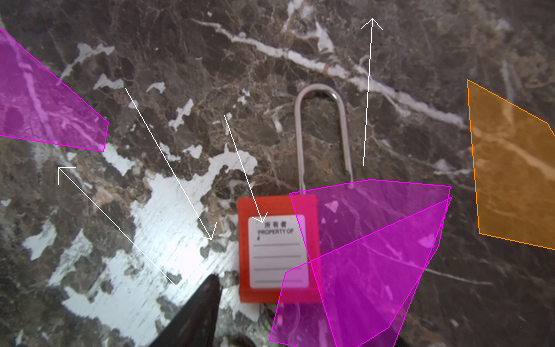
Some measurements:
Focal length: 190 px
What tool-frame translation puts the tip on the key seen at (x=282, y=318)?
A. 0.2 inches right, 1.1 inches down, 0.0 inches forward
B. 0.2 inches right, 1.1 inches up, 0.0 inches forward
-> A
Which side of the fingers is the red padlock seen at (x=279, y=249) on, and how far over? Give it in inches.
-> 0.1 inches right
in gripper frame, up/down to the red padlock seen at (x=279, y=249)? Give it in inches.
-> 0.7 inches up
